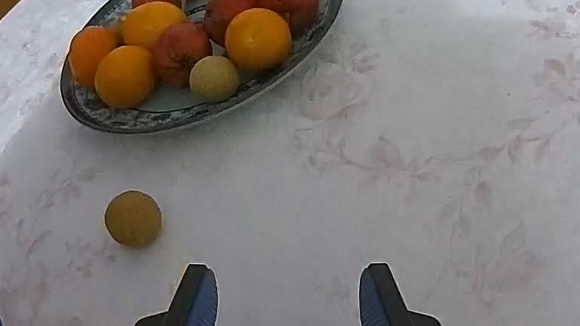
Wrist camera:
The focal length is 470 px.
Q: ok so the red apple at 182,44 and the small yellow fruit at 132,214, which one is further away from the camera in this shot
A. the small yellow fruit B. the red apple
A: B
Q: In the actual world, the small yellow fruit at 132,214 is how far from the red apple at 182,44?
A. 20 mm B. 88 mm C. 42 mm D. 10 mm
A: B
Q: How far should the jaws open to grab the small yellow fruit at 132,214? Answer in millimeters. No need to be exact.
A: 24 mm.
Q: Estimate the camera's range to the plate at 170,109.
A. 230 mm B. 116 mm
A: A
